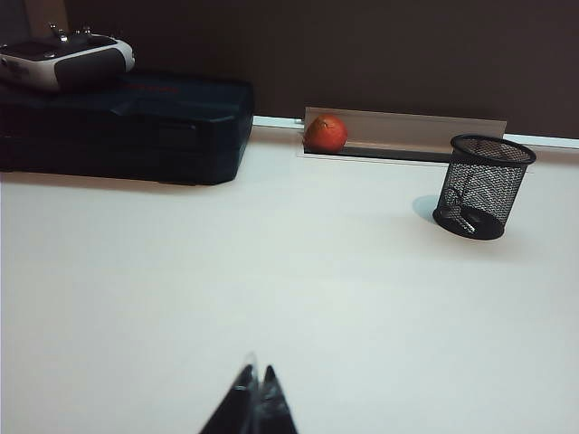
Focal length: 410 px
the point at (536,325) or the point at (449,238) in front: The point at (536,325)
depth difference (the point at (369,87) farther than the point at (123,80)): 11 cm
closer: the point at (416,224) or the point at (65,287): The point at (65,287)
the point at (513,198) camera depth: 47 cm
Euclidean distance the point at (449,238) to the point at (416,224): 4 cm
